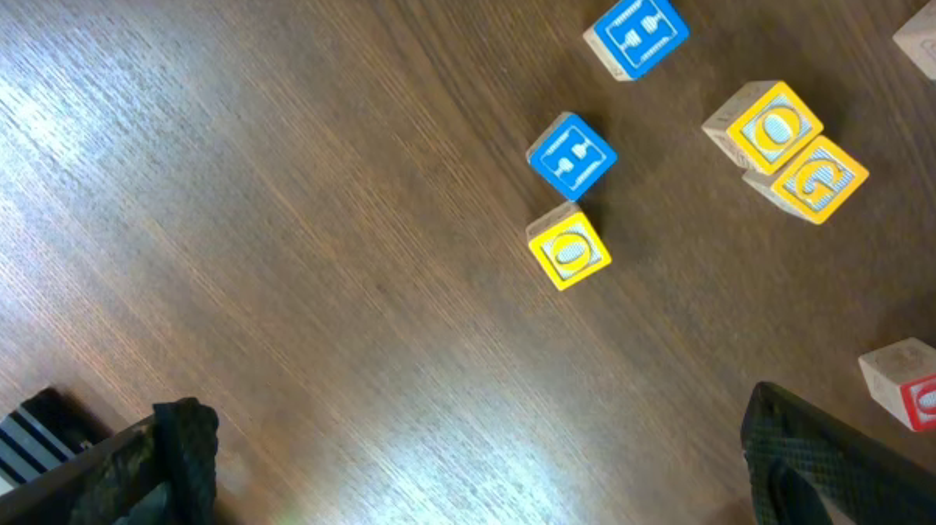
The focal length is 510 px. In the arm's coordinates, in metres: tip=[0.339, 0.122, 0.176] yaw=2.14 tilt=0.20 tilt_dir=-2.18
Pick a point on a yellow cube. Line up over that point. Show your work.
Yellow cube: at (565, 243)
Spot straight below the gripper: (490, 217)
Offset right in the picture ≈ 0.037 m
Offset up in the picture ≈ -0.006 m
Picture right, in the arm's axes = (cos(yaw), sin(yaw)) = (cos(2.14), sin(2.14)) = (-0.539, 0.842)
Picture up, in the arm's axes = (-sin(yaw), cos(yaw)) = (-0.842, -0.539)
Move = offset right · picture right + offset up · picture up = 0.037 · (-0.539, 0.842) + (-0.006) · (-0.842, -0.539) = (-0.015, 0.034) m
Target = tip + move = (0.339, 0.122) + (-0.015, 0.034) = (0.324, 0.156) m
Length of the move = √((-0.015)² + 0.034²) = 0.037 m
Lined up before moving (within 0.02 m)? 0.037 ≥ 0.02, so no
